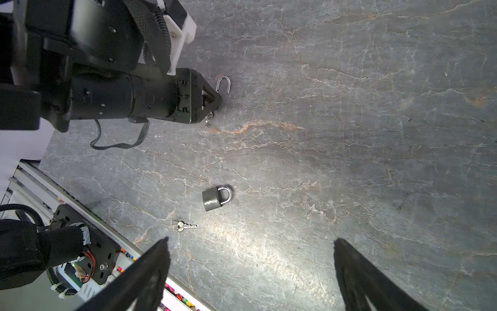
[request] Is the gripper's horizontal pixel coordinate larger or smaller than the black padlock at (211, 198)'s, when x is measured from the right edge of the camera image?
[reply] Smaller
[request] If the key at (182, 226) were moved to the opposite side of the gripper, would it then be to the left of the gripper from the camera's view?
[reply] No
